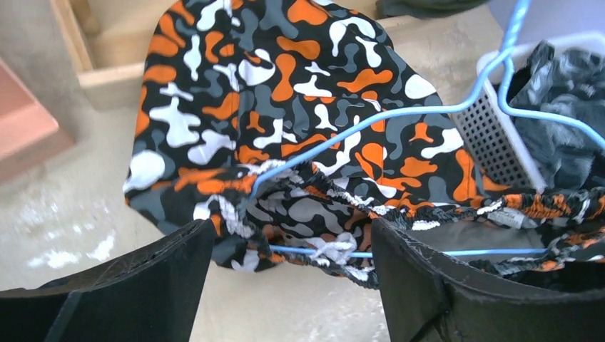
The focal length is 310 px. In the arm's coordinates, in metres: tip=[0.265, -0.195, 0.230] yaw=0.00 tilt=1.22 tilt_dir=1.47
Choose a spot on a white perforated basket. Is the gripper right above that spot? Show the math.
White perforated basket: at (494, 144)
Spot straight below the gripper: (245, 263)
Offset right in the image: about 0.324 m
Offset up in the image: about 0.165 m
Image right, in the arm's axes = (cos(yaw), sin(yaw)) = (cos(0.00), sin(0.00)) = (1.000, 0.000)
Image up, in the arm's axes = (-sin(yaw), cos(yaw)) = (0.000, 1.000)
Move = offset right * image right + offset up * image up = 0.324 * (1.000, 0.000) + 0.165 * (0.000, 1.000) = (0.324, 0.165) m
Goal = tip + move = (0.265, -0.195) + (0.324, 0.165) = (0.589, -0.030) m
Distance to move = sqrt(0.324^2 + 0.165^2) = 0.364 m
Lined up (within 0.02 m)? 0.364 >= 0.02, so no
